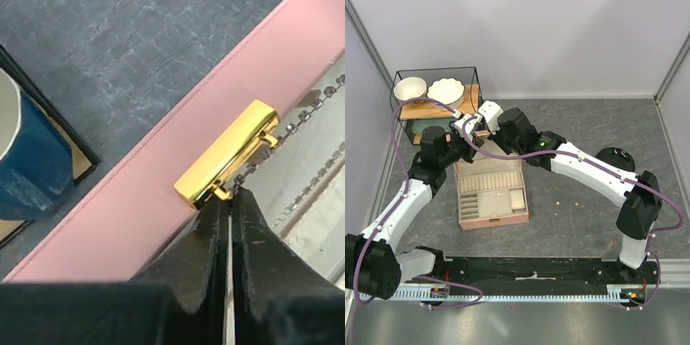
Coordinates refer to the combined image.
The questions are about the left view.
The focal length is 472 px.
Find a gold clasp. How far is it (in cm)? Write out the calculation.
Pixel: (228, 152)
Opposite edges: (190, 202), (276, 112)
Apparent span = √((276 - 190)² + (202 - 112)²) = 124 px
Real span ≈ 3.0 cm
Depth = focal length · real span / apparent span = 472 · 3.0 / 124 = 11.4 cm
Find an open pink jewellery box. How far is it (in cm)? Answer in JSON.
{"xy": [326, 11], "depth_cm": 13.1}
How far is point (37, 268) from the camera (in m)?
0.109
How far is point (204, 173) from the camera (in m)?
0.111
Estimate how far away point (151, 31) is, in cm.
43.8
